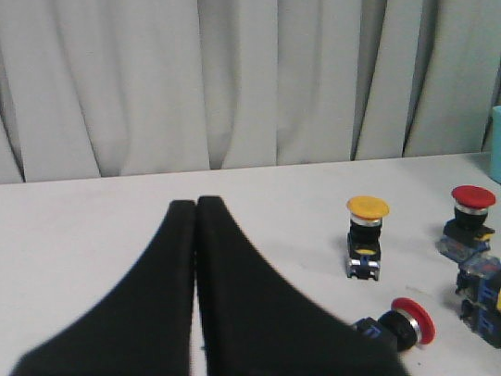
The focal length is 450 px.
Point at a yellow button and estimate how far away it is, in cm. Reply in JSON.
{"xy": [369, 208], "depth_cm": 43.0}
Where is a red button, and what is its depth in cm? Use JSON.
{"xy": [475, 197], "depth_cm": 44.4}
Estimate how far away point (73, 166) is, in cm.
65.9
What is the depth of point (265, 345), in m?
0.062
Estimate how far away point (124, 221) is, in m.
0.569
